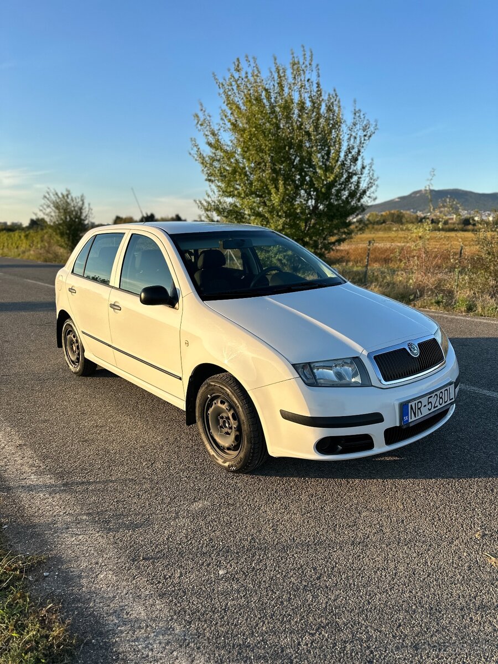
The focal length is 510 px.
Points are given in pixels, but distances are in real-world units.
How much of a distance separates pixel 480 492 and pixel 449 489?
181 millimetres

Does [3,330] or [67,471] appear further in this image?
[3,330]

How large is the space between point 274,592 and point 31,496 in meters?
1.75

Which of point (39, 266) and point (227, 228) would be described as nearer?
point (227, 228)

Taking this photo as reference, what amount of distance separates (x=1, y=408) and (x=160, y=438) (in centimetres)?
178

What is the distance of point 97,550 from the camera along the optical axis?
2.71 meters

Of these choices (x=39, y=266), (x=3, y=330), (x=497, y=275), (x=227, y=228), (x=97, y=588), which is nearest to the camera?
(x=97, y=588)

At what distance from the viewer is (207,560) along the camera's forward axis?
2611 millimetres

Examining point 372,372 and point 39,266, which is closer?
point 372,372

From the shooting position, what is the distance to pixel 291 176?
1294cm

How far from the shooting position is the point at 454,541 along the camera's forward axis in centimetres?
273

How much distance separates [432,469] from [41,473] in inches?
106

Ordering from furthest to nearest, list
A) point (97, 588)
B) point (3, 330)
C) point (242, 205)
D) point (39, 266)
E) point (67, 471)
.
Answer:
point (39, 266) → point (242, 205) → point (3, 330) → point (67, 471) → point (97, 588)

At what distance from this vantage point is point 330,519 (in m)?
2.95

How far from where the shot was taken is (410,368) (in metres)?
3.28

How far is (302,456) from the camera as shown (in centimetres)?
314

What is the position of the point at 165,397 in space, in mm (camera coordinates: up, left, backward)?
(-523, 674, -4094)

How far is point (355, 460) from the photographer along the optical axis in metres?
3.67

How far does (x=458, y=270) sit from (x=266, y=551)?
382 inches

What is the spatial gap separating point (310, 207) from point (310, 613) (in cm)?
1199

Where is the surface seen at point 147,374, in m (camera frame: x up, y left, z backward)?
(-0.35, 0.85, -4.26)

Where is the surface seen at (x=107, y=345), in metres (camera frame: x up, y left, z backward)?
(-0.13, 1.35, -4.85)

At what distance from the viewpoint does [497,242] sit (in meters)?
9.98
